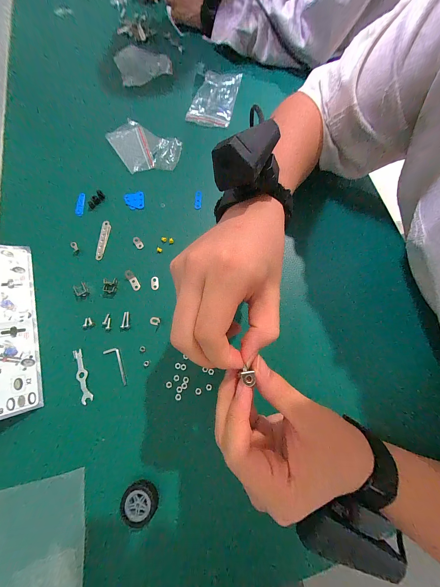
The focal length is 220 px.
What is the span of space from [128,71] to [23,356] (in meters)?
0.544

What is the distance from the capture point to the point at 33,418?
269mm

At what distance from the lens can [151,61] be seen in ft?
1.316

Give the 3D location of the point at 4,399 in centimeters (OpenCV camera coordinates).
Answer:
(-25.2, 12.4, 25.7)

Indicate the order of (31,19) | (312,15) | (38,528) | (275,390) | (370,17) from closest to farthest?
(275,390), (38,528), (312,15), (370,17), (31,19)

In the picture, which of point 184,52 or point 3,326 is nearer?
point 3,326

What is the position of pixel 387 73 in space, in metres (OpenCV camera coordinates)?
(0.161, -0.212, 0.211)

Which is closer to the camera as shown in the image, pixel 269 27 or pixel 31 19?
pixel 269 27

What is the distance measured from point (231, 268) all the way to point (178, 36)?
60.1cm

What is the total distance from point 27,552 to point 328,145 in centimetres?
58.0

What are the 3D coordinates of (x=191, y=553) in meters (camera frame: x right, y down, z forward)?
(-0.029, 0.268, 0.226)

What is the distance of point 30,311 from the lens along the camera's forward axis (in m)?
0.302

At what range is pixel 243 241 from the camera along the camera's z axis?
14.5 cm

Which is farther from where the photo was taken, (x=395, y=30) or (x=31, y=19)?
(x=31, y=19)

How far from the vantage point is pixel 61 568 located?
0.735 feet

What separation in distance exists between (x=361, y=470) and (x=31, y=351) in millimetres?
377

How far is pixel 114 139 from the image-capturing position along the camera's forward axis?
0.374 m

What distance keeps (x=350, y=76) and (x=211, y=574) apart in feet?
1.742

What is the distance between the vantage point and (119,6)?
47.7 cm

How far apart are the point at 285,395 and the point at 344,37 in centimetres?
64.4

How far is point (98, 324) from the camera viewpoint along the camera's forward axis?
29.6cm

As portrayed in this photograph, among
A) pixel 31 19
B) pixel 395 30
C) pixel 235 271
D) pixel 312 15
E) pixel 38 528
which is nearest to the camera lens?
pixel 235 271

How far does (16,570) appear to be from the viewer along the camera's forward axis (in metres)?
0.226
